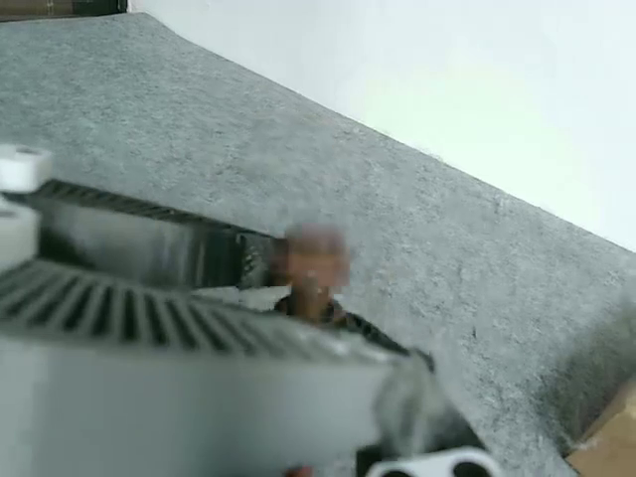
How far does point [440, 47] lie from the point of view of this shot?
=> About 0.432 m.
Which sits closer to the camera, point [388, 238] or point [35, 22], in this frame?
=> It's point [388, 238].
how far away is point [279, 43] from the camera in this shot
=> The depth is 0.531 m.
